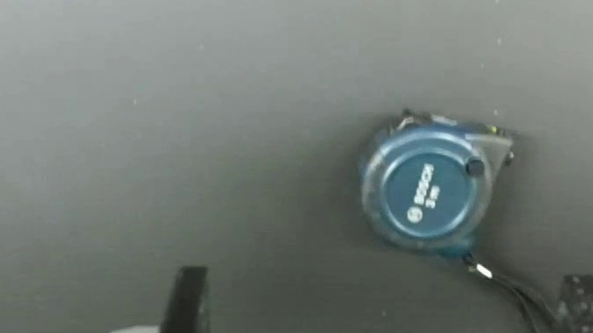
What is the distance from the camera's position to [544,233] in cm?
32.4

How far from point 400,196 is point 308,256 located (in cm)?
7.4

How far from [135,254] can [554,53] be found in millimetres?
232

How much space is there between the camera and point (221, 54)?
317 millimetres

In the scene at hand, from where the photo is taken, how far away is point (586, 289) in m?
0.149

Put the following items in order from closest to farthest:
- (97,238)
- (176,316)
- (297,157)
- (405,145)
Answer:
(176,316), (405,145), (297,157), (97,238)

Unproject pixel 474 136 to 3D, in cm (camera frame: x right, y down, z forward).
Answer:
(7.6, -1.2, 28.6)

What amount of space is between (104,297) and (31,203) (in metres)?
0.066

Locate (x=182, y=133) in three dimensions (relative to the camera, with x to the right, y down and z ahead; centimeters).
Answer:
(-5.8, -1.7, 33.0)

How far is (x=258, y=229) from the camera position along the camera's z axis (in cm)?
34.0

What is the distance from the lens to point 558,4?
0.296 meters

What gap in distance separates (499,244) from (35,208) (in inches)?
9.73

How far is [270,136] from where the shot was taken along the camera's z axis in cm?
32.6

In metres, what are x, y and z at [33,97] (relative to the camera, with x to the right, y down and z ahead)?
(-0.136, -0.036, 0.333)

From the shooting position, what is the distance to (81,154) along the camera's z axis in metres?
0.339

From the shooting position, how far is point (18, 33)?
0.325m

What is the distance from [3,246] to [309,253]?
175 mm

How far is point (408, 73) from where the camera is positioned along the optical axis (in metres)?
0.310

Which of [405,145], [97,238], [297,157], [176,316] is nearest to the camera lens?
[176,316]

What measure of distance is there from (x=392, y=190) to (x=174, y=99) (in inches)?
4.66

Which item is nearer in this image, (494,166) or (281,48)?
(494,166)

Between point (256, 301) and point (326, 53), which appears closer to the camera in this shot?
point (326, 53)

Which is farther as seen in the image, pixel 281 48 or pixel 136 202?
pixel 136 202
